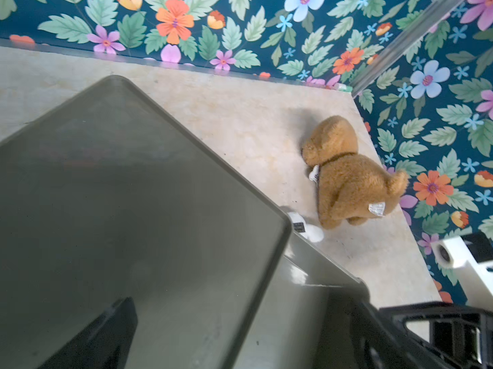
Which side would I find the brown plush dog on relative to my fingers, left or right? Right.
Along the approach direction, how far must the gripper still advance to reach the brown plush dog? 313 mm.
